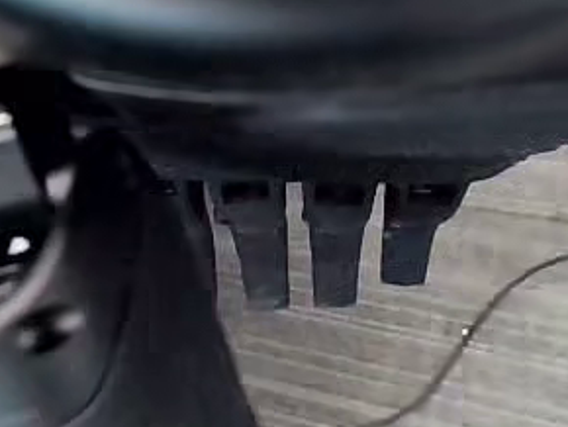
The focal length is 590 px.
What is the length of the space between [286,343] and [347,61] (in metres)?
0.629

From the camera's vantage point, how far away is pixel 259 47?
5.5 centimetres

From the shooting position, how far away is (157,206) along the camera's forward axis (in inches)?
2.82

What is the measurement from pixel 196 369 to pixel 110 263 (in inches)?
0.71

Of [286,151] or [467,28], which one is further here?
[286,151]

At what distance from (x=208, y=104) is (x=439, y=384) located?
1.904 ft

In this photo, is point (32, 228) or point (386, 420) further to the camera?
point (386, 420)

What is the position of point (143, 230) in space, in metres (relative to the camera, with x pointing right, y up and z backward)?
(-0.015, -0.002, -0.067)

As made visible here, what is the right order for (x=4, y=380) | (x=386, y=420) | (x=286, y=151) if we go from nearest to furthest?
(x=4, y=380) → (x=286, y=151) → (x=386, y=420)

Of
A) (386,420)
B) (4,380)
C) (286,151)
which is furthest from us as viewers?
(386,420)

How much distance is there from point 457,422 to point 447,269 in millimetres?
156

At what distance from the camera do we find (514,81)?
0.061m

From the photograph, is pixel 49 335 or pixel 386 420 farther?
pixel 386 420

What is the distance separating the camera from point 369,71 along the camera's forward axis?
59 mm

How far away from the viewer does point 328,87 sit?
2.39 inches

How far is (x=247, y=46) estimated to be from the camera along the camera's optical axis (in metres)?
0.055

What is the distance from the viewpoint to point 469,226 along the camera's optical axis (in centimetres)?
61.2

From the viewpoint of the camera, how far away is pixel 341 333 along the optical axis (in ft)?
2.101

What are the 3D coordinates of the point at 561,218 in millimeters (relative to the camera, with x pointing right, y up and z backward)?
(281, -5, -578)

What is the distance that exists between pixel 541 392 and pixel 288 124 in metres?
0.571

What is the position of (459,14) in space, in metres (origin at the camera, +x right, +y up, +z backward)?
(0.016, 0.018, -0.054)

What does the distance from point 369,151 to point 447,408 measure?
0.566 meters

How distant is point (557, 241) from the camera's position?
0.574 m
